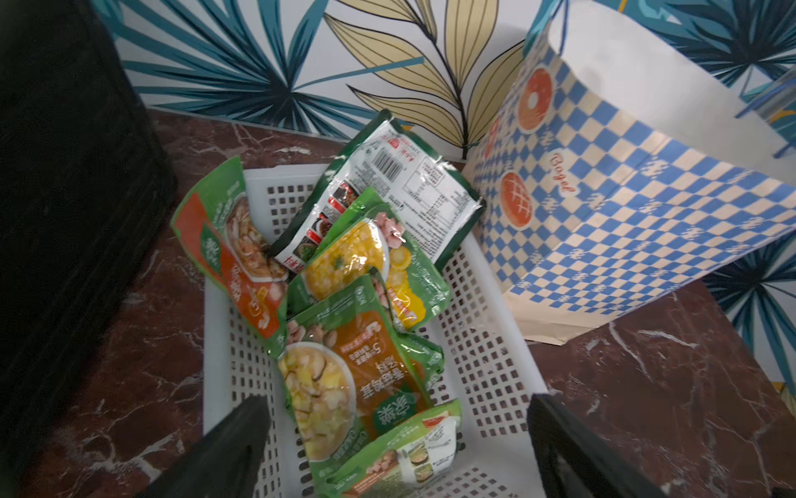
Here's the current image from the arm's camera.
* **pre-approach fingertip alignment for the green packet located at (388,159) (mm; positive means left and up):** (9, 31)
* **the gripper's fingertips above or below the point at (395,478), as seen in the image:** above
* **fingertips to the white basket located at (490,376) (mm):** 234
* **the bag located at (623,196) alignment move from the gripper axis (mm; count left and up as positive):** (-164, 28)
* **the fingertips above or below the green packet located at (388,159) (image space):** below
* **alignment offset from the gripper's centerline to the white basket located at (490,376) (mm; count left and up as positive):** (-99, -157)
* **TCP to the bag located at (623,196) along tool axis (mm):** 133
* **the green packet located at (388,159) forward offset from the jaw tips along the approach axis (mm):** 245
